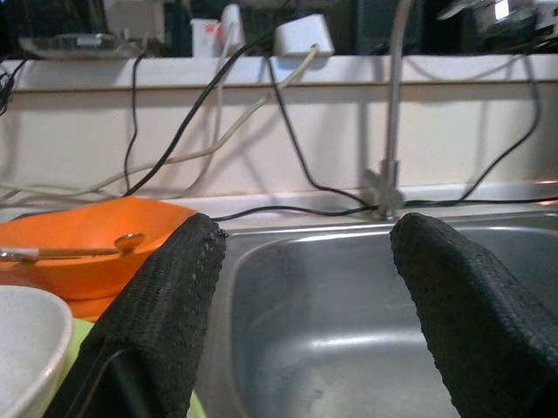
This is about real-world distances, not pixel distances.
distance the spot at pixel (x=517, y=236) to the spot at pixel (x=4, y=78): 28.4 inches.
camera depth of the spot at pixel (x=517, y=236): 19.2 inches.
the spot at pixel (x=309, y=239) camera depth: 19.1 inches.
depth reading for the spot at pixel (x=44, y=160): 20.4 inches.
the spot at pixel (x=106, y=220) camera depth: 16.4 inches.
distance from camera to the spot at pixel (x=4, y=78): 17.8 inches.
the spot at pixel (x=514, y=167) z-depth: 24.0 inches.
range to the spot at pixel (x=500, y=118): 22.8 inches.
